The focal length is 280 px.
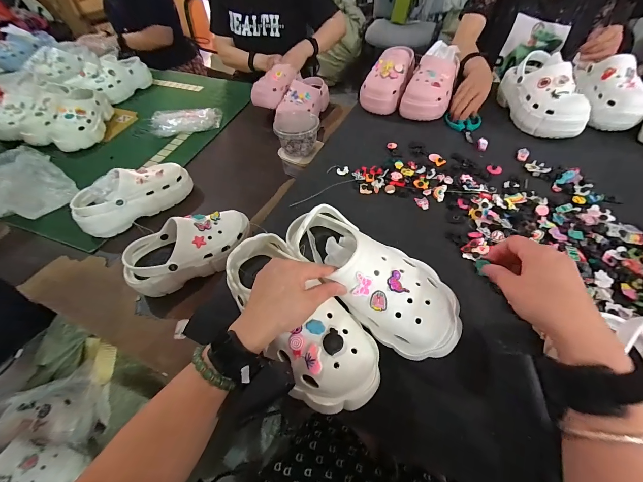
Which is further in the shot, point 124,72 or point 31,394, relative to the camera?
point 124,72

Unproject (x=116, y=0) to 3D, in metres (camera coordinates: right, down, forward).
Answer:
(-0.875, -1.029, 1.214)

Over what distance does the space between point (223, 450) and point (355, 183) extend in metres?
0.766

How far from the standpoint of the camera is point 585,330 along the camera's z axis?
0.239m

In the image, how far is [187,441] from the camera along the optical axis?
0.284m

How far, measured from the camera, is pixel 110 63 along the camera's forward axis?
40.64 inches

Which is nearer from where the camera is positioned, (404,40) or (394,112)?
(394,112)

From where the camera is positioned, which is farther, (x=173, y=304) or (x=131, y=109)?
(x=131, y=109)

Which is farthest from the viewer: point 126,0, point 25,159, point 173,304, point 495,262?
point 126,0

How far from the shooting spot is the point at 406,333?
1.120 feet

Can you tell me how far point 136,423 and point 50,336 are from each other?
0.580 m

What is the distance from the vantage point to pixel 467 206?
0.542 meters

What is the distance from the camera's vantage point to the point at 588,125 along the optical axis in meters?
0.645

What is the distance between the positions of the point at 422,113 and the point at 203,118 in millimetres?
679

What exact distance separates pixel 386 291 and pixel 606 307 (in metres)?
0.320

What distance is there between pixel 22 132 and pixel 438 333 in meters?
1.209

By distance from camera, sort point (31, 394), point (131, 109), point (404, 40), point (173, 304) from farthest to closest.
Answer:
point (404, 40)
point (131, 109)
point (31, 394)
point (173, 304)

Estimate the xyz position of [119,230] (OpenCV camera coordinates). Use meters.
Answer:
(-0.477, -0.026, 0.671)

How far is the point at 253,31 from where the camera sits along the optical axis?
1.083 metres

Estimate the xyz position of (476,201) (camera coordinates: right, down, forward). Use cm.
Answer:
(29.6, -7.5, 54.2)

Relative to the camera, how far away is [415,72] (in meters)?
0.711

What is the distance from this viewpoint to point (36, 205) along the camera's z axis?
744 millimetres

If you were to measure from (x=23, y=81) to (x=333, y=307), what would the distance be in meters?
1.349
